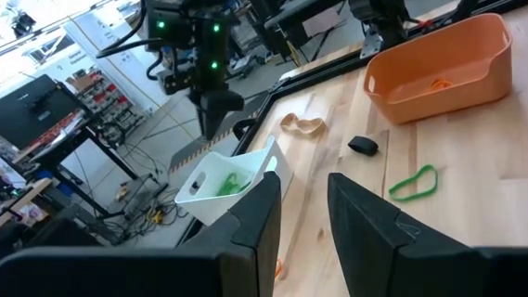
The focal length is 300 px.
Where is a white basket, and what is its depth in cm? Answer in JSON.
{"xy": [207, 205], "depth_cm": 50.8}
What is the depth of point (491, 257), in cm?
3.5
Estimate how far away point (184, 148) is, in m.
3.82
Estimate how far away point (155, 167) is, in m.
3.64
